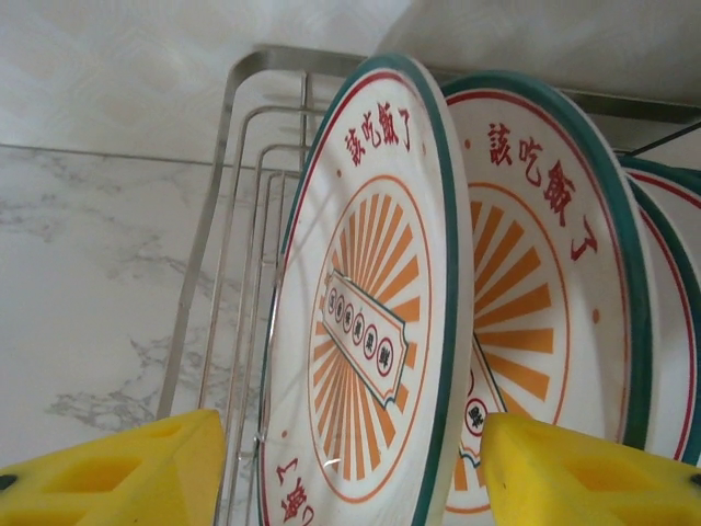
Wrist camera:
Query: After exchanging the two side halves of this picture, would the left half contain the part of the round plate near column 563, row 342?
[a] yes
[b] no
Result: [a] yes
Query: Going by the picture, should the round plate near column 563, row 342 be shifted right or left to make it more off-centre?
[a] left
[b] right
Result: [b] right
